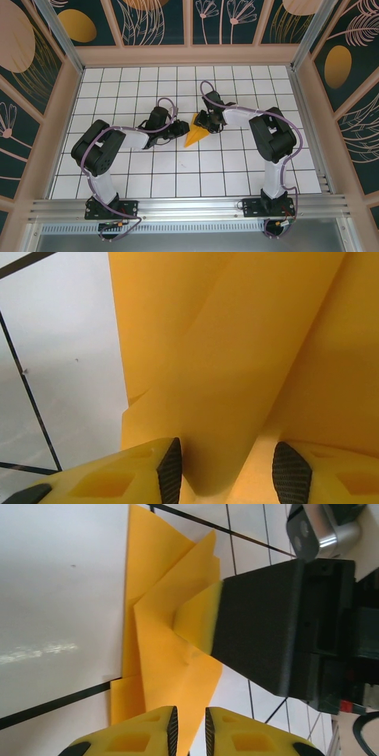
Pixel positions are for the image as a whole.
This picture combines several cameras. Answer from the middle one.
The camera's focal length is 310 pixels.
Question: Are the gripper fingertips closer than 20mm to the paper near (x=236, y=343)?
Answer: No

